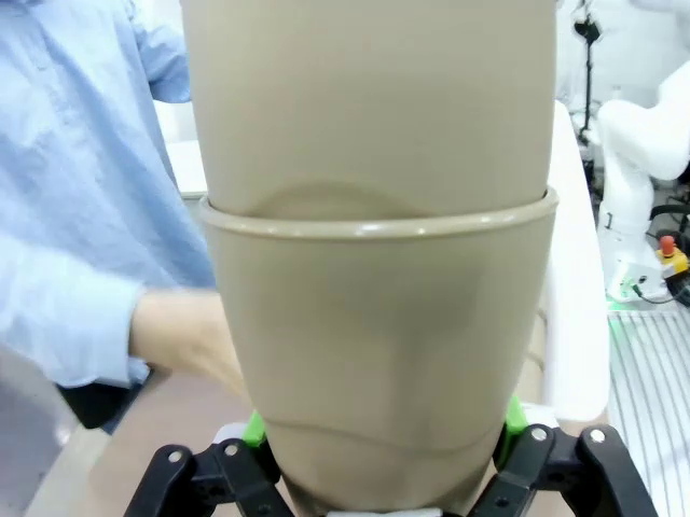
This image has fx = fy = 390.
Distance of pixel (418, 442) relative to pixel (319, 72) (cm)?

It's about 7.3cm.

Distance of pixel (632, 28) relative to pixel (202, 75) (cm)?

It's about 357.4cm.

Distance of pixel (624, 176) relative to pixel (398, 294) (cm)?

It's about 80.3cm.

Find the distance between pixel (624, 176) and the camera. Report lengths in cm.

Estimated at 62.3cm.

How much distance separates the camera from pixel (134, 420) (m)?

It's 0.439m away.

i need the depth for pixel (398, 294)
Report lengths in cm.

Approximately 6.1cm.

